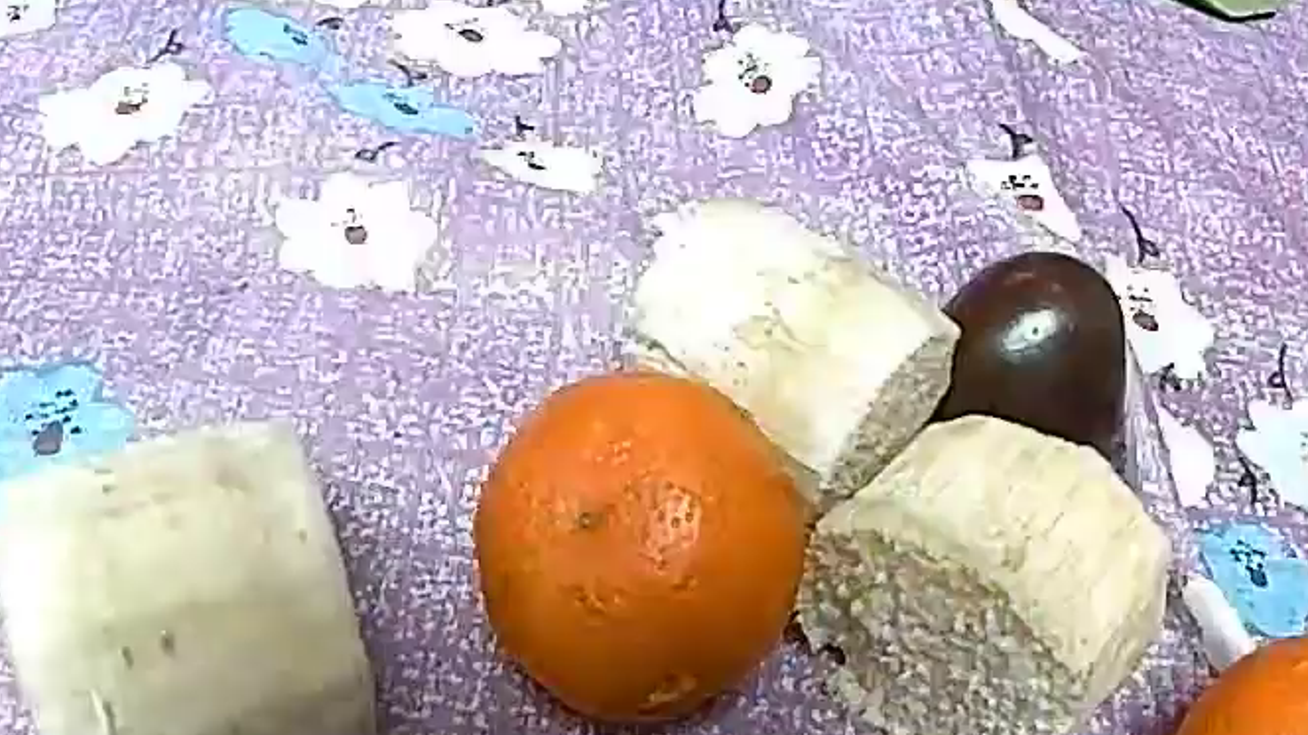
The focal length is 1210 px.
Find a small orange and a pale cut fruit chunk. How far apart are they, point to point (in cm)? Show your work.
Small orange: pixel (639, 531), depth ≈ 10.7 cm
Pale cut fruit chunk: pixel (180, 629), depth ≈ 9.8 cm
Difference across the image ≈ 4.0 cm
Depth difference = 10.7 - 9.8 = 0.9 cm
Distance = √(difference across the image² + depth difference²) = √(4.0² + 0.9²) = 4.1 cm
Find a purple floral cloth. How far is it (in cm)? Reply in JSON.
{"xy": [14, 156], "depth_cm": 17.6}
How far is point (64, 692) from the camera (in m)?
0.10
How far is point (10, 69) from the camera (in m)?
0.19
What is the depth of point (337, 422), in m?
0.15
